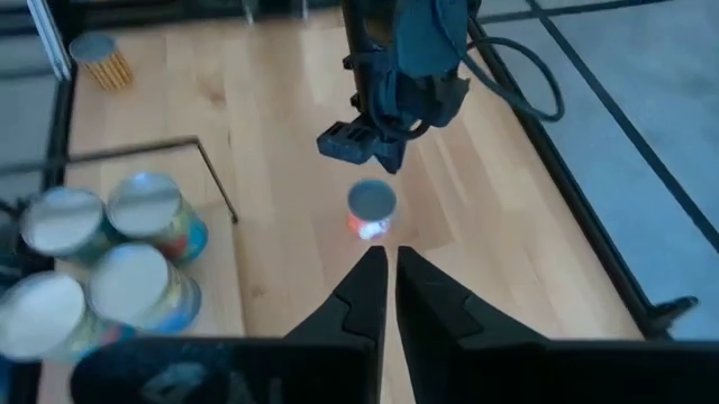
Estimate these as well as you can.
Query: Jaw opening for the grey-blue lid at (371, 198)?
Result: 2.4in
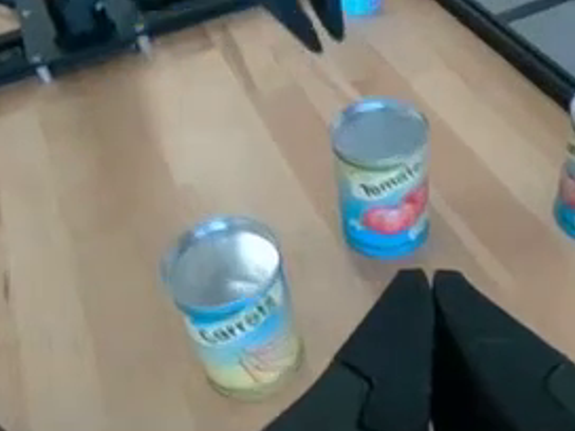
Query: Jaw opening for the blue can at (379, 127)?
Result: 2.4in
